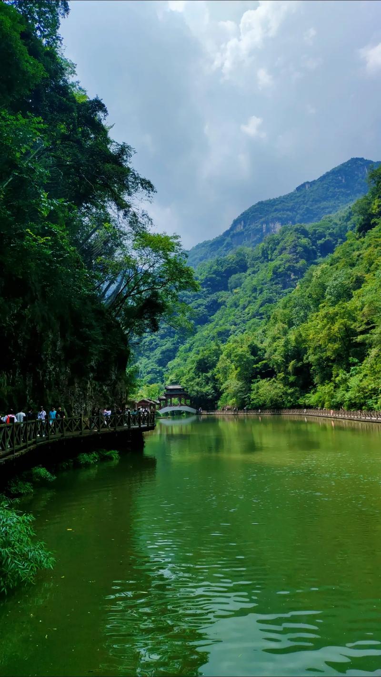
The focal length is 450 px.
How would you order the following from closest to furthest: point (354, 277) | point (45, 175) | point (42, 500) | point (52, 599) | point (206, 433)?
point (52, 599) → point (42, 500) → point (45, 175) → point (206, 433) → point (354, 277)

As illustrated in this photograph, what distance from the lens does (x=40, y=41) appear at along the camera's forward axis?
22531 millimetres

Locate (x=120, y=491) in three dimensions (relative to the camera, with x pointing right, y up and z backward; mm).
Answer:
(-2234, -4919, -14344)

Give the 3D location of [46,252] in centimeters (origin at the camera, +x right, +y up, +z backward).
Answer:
(-479, 288, -1495)

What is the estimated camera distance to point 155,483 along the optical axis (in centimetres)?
1588

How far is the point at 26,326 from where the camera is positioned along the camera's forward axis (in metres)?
17.6

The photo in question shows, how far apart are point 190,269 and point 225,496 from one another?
2126cm

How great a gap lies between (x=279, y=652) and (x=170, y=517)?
20.7 feet

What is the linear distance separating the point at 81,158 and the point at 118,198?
4610 mm

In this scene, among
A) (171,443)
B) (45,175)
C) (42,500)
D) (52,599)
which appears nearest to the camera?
(52,599)

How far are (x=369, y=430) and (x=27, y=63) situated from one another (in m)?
30.8

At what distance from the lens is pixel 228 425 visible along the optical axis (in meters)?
52.6

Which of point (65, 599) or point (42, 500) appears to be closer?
point (65, 599)

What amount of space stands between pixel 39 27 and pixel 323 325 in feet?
147

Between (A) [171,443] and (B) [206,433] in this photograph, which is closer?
(A) [171,443]

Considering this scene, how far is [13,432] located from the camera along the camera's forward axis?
13156 millimetres

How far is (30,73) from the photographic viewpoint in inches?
700

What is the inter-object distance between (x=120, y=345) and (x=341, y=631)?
25.8 meters

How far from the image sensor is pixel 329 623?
5.63 meters

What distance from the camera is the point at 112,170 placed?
2575 cm

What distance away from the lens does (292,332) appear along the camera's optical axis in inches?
3009

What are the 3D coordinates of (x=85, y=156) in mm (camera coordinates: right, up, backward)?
(-5733, 9927, -24344)

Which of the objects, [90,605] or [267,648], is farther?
[90,605]
